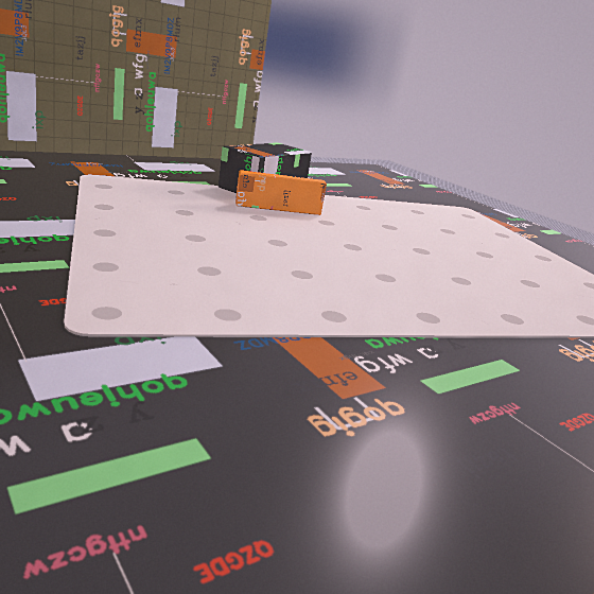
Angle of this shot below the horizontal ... 23°
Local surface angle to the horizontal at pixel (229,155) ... 89°
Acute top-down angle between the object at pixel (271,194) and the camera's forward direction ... 76°
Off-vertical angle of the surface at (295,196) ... 0°
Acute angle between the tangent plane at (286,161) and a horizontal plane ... 90°
